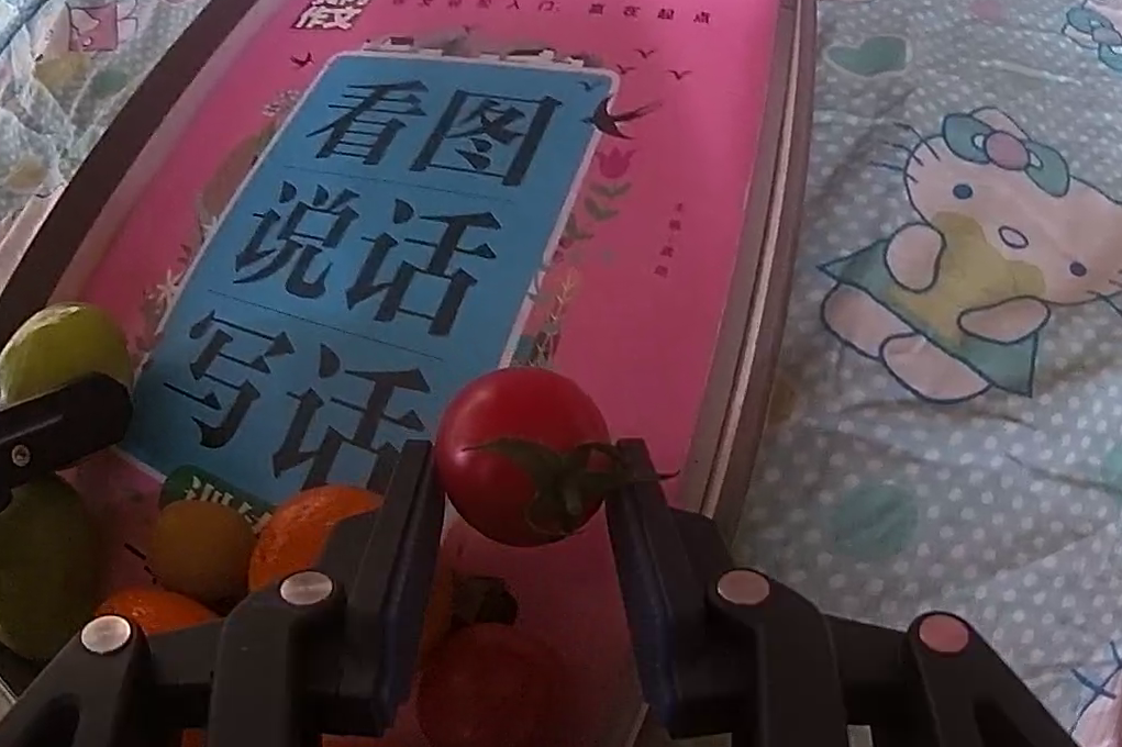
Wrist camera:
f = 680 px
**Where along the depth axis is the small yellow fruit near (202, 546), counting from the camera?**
~0.131 m

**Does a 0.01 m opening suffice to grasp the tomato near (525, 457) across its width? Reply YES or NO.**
NO

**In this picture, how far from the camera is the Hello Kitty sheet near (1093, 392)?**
~0.130 m

